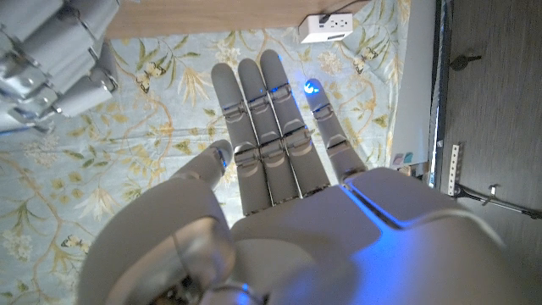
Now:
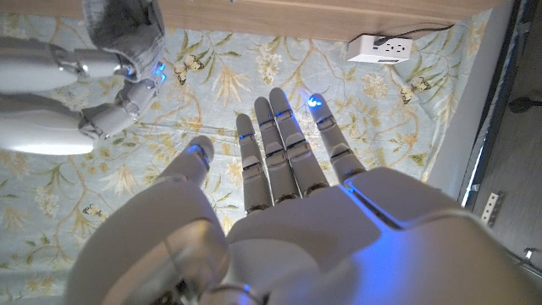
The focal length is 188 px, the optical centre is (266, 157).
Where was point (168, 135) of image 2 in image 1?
[140, 146]
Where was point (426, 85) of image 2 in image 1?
[373, 54]
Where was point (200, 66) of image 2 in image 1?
[161, 71]
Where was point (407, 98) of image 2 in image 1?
[360, 68]
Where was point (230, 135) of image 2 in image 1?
[204, 133]
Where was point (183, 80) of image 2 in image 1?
[146, 88]
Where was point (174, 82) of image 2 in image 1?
[137, 92]
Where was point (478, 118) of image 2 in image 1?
[428, 78]
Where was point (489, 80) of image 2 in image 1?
[431, 46]
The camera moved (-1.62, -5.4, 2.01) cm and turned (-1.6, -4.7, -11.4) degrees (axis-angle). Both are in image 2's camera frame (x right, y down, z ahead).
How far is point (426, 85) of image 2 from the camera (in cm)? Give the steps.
Match in image 1: (373, 54)
Lens distortion: small, but non-square pixels can throw off triangulation
Depth by eye ≈ 56.8 cm
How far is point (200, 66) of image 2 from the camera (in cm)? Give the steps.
Match in image 1: (161, 71)
Lens distortion: small, but non-square pixels can throw off triangulation
Depth by eye ≈ 53.2 cm
